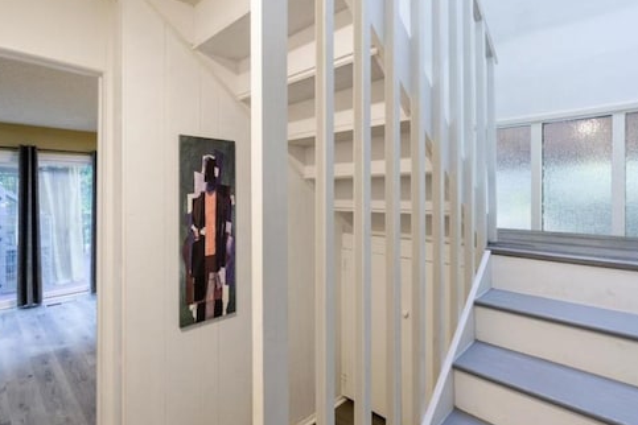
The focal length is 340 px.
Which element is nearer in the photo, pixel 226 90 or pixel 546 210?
pixel 226 90

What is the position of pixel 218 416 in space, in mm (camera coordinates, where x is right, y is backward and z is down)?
(-559, -1920, 1110)

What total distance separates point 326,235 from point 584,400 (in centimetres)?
93

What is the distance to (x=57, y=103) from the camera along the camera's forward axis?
3094mm

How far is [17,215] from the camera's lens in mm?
4227

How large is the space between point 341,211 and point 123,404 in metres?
1.64

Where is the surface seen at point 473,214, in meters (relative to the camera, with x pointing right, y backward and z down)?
(0.61, -1.41, 0.00)

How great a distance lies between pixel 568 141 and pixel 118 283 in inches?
110

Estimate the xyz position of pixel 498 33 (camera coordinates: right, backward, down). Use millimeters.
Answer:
(1329, -2542, -1344)

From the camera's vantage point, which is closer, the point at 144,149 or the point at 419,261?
the point at 419,261

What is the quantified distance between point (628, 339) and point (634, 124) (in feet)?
5.31

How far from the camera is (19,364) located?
9.77 feet

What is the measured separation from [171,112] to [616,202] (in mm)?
2604

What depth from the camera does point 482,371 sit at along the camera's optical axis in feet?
3.96

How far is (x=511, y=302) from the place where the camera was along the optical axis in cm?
136

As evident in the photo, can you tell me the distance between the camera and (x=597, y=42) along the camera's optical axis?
7.09 ft

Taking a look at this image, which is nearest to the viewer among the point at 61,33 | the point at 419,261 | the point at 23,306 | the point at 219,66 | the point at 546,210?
the point at 419,261

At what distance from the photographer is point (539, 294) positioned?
1411 mm

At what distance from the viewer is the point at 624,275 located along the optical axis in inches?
49.1

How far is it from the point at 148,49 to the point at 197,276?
1.14 meters

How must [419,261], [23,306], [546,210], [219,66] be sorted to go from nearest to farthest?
[419,261] < [219,66] < [546,210] < [23,306]

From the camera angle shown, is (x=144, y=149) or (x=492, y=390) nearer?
(x=492, y=390)

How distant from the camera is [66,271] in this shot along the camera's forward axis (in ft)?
15.8
